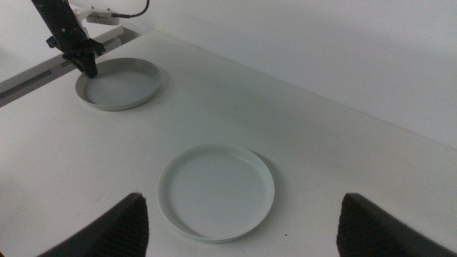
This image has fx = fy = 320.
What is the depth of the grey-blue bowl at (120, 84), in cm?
69.2
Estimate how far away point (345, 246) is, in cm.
11.4
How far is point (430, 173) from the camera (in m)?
0.560
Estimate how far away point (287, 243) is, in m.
0.462
